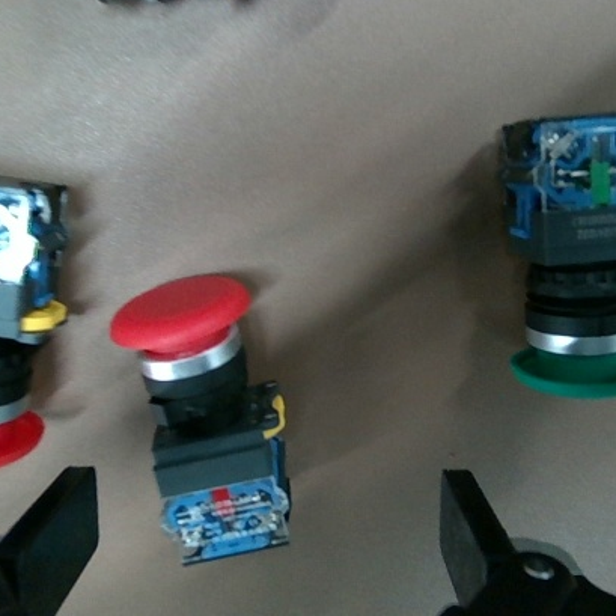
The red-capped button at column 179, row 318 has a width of 1.5 inches.
